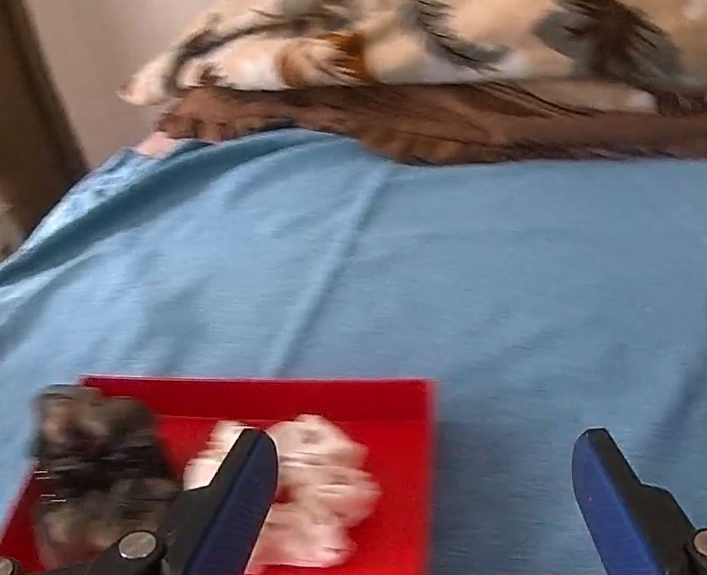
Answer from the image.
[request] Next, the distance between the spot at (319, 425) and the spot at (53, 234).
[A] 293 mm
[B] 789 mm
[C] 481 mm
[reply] [C]
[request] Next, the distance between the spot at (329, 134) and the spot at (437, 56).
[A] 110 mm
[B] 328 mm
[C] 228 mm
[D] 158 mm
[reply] [D]
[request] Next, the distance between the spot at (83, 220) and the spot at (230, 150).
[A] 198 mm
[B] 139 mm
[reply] [A]
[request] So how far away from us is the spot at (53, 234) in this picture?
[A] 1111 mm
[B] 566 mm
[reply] [B]
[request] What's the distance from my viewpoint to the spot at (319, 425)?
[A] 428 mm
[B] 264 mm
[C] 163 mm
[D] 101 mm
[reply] [B]
